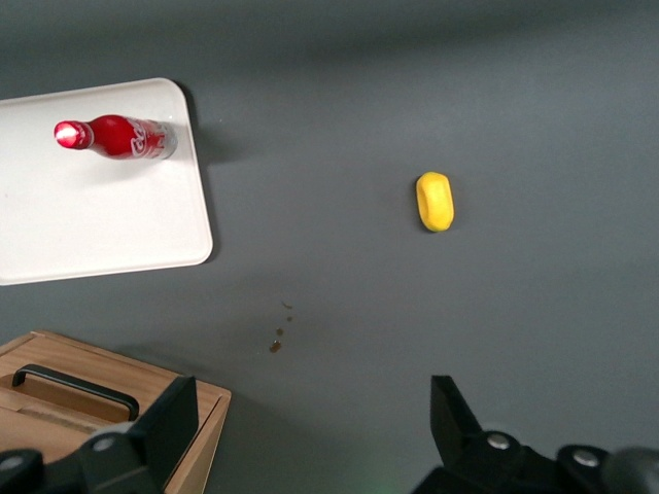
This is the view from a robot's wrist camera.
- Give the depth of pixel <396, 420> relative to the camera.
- Roughly 0.645 meters.
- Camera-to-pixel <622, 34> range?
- Roughly 0.508 meters.
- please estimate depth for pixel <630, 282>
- Roughly 0.579 meters.
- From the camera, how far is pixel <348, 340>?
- Roughly 0.617 meters.
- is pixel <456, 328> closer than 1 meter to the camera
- Yep.
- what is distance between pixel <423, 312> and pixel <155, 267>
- Roughly 0.414 meters.
